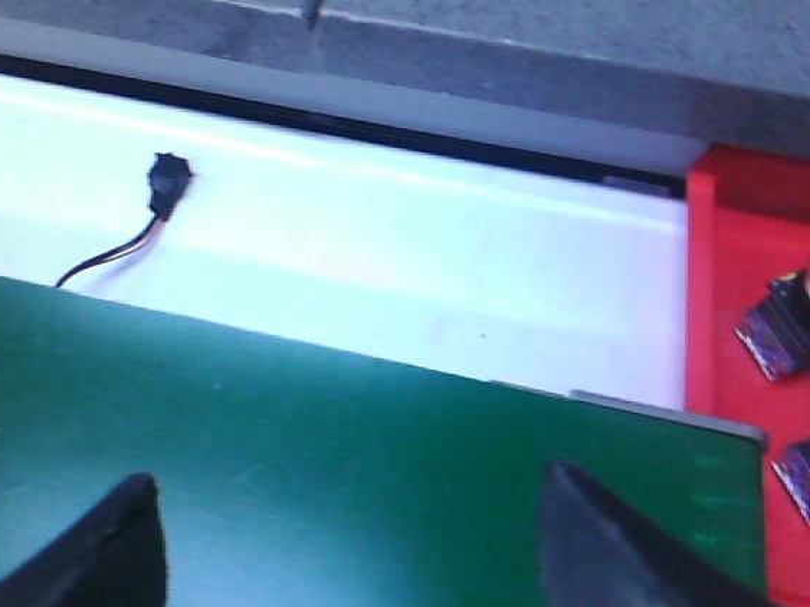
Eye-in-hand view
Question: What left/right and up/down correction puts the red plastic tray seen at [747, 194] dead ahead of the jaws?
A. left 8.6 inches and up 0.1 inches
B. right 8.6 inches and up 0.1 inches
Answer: B

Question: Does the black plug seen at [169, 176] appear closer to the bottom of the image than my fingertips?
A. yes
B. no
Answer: B

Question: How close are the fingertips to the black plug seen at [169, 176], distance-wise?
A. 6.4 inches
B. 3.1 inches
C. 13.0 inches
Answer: C

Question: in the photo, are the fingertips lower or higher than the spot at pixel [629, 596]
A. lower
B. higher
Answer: B

